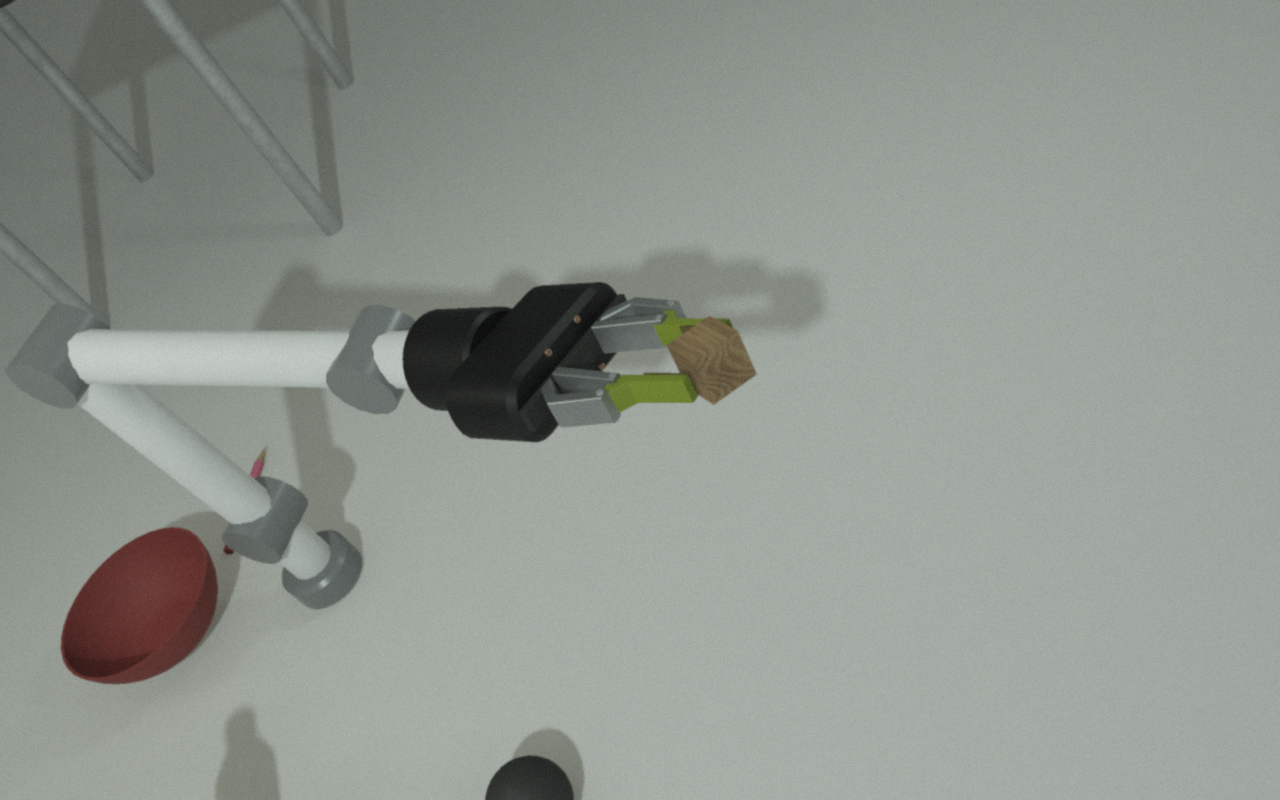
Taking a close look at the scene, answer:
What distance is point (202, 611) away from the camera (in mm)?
1078

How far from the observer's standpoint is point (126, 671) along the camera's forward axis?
1.04 metres

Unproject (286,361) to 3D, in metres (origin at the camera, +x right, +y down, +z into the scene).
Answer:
(-0.261, -0.028, 0.827)

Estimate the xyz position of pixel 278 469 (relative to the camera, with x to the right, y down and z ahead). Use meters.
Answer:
(-0.403, 0.077, 1.247)

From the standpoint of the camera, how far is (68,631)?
1.12m

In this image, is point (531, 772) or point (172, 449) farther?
point (172, 449)

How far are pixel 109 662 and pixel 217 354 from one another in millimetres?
467

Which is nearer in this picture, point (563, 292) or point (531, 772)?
point (563, 292)

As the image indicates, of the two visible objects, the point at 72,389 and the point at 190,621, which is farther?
the point at 190,621

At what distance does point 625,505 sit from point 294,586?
1.088 feet

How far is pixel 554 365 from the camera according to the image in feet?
2.29

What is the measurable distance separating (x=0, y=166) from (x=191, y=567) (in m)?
1.37

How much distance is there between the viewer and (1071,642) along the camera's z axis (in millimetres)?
791

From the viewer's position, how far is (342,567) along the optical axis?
1071 millimetres

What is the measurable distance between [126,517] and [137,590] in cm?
15.7

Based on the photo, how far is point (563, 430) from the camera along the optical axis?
1.11 meters

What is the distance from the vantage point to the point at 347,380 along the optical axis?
0.81 m

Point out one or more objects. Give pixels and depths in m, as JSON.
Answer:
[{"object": "block", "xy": [712, 358], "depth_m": 0.628}]
